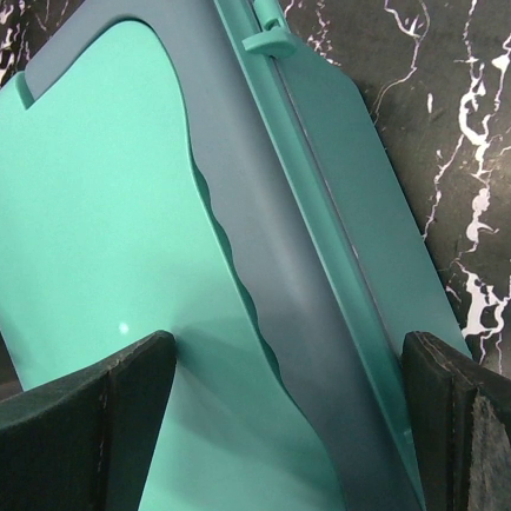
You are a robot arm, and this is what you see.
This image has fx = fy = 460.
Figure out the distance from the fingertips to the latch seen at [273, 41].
~8.9 cm
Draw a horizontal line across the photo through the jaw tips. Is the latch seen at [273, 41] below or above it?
above
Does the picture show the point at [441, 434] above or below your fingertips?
below
